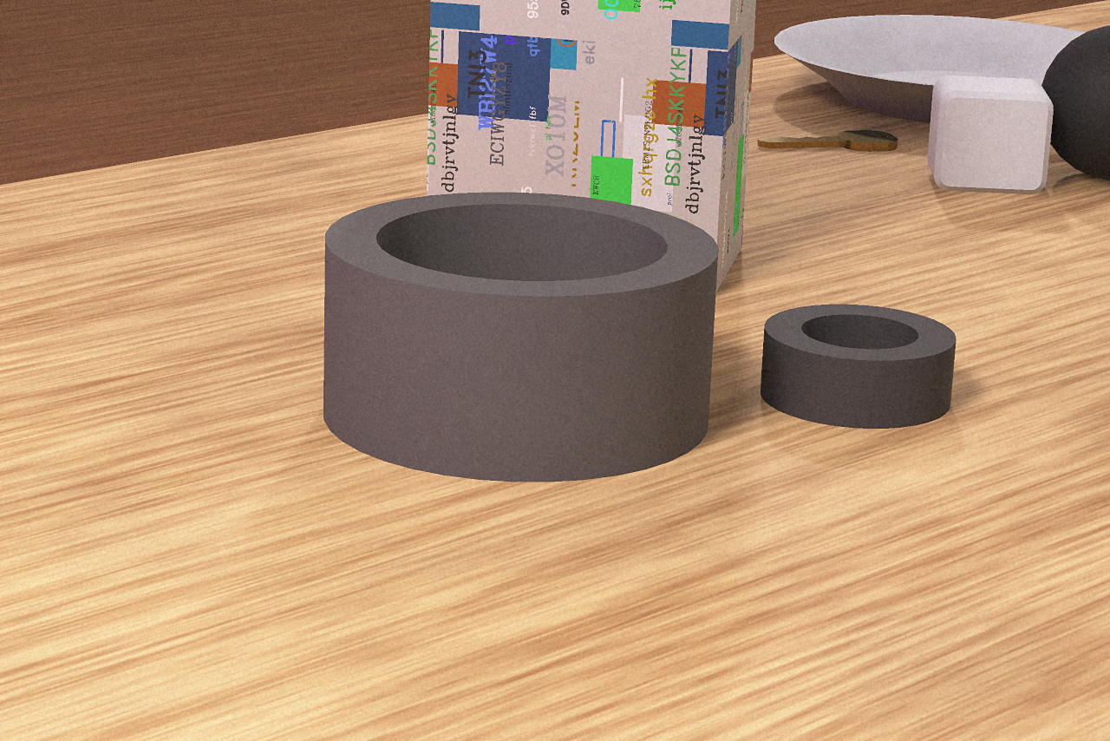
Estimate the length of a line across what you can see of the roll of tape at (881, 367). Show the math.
Actual size ≈ 5.1 cm
Edges: (762, 359), (952, 373)
Size in the image = √((952 − 762)² + (373 − 359)²) = 191 px
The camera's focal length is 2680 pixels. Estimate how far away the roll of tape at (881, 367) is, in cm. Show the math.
Depth = focal length × actual size ÷ size in the image = 2680 × 5.1 ÷ 191 = 71.6 cm
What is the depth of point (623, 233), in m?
0.72
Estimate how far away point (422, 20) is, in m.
4.50
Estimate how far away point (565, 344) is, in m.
0.66
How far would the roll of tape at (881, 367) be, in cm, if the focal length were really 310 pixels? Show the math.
Depth = focal length × actual size ÷ size in the image = 310 × 5.1 ÷ 191 = 8.3 cm
